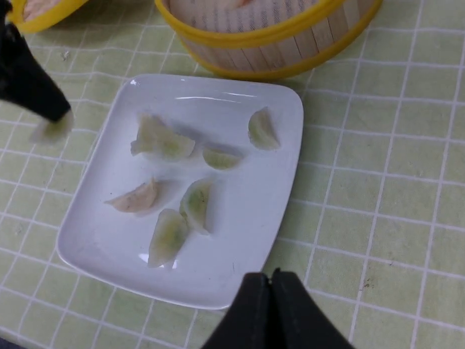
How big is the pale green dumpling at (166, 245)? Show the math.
Actual size ~ 5.5 cm
Edges: (161, 265), (177, 211)
Size in pixels = sqrt((177 - 161)**2 + (265 - 211)**2) = 56 px
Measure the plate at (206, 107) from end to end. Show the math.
Actual size ~ 23.9 cm
Edges: (146, 296), (220, 79)
Size in pixels = sqrt((220 - 146)**2 + (296 - 79)**2) = 229 px
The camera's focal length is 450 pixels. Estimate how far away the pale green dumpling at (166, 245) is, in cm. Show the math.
Distance = focal length * actual size / size in pixels = 450 * 5.5 / 56 = 44.2 cm
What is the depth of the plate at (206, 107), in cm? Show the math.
Distance = focal length * actual size / size in pixels = 450 * 23.9 / 229 = 47.0 cm
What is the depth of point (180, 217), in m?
0.448
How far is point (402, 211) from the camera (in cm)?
39.1
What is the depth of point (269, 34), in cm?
43.3
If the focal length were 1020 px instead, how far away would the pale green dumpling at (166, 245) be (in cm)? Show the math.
Distance = focal length * actual size / size in pixels = 1020 * 5.5 / 56 = 100.2 cm
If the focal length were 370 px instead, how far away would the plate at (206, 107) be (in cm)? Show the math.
Distance = focal length * actual size / size in pixels = 370 * 23.9 / 229 = 38.6 cm
